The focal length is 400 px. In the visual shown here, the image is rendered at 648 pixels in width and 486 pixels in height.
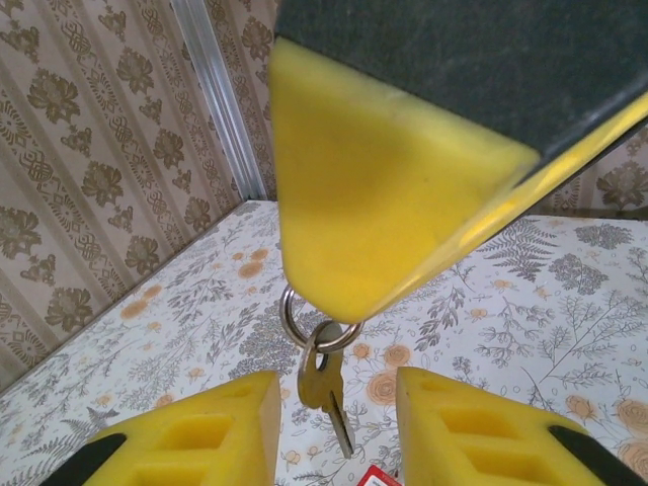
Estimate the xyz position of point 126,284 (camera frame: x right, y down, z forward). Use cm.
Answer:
(-34.1, 6.8, 66.3)

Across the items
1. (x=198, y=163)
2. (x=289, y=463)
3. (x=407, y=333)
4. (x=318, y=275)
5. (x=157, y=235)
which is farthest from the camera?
(x=198, y=163)

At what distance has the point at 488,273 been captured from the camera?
0.489 meters

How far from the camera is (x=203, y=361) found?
1.525 ft

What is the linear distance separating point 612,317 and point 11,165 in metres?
0.731

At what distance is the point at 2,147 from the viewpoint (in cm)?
50.1

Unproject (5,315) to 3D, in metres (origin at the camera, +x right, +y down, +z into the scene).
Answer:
(-0.428, 0.095, 0.519)

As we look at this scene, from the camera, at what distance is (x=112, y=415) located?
0.424m

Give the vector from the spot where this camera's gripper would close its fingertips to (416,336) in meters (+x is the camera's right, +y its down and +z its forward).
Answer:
(0.095, 0.067, 0.336)

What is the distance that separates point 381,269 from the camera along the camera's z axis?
55 millimetres

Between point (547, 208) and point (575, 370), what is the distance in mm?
332

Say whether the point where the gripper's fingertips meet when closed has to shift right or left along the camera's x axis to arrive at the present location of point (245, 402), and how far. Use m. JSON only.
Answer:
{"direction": "left", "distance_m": 0.017}

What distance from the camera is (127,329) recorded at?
54.9 cm

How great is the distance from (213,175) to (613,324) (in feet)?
2.311

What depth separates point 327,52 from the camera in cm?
4.7

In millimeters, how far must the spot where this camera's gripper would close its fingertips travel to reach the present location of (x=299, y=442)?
299

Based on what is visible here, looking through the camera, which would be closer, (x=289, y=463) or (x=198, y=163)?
(x=289, y=463)

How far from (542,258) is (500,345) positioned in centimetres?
15.9

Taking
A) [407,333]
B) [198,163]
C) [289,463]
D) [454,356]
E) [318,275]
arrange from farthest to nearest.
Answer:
[198,163], [407,333], [454,356], [289,463], [318,275]

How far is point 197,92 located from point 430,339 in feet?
2.062

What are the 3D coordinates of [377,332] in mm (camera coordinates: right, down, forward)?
(56, 100, 446)

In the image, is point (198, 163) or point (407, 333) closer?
point (407, 333)

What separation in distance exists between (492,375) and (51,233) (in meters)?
0.597

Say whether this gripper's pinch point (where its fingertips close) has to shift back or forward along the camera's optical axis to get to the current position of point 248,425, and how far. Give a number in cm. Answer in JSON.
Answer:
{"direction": "back", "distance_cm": 2.7}

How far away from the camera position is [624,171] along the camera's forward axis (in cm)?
53.6

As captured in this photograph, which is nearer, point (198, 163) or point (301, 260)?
point (301, 260)

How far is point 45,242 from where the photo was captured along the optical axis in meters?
0.552
